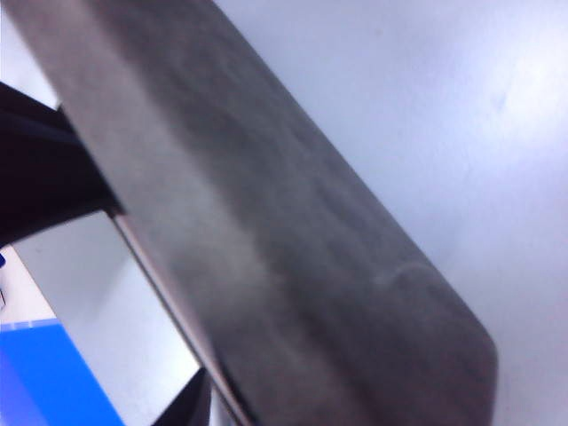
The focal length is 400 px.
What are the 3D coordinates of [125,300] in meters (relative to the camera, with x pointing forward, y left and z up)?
(0.175, 0.071, -0.038)

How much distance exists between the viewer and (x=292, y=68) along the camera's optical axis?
0.140m

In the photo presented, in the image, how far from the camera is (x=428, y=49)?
0.395 feet

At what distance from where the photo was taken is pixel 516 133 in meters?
0.111

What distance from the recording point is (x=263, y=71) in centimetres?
13.7

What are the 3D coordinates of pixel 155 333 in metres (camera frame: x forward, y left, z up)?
(0.168, 0.055, -0.050)

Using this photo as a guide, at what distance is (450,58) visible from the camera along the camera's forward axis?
0.118 metres

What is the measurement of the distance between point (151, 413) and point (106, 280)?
0.196 feet

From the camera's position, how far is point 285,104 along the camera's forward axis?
13.1cm

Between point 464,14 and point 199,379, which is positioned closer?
point 199,379

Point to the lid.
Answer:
(294, 257)

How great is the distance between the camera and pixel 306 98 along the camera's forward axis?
0.450 feet

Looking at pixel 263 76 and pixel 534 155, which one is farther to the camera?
pixel 263 76

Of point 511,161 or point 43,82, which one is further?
point 43,82

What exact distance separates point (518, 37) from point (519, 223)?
51 millimetres

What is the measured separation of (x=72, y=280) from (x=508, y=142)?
18.7 cm

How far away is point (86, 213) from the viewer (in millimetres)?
134

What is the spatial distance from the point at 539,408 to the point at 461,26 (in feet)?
0.355
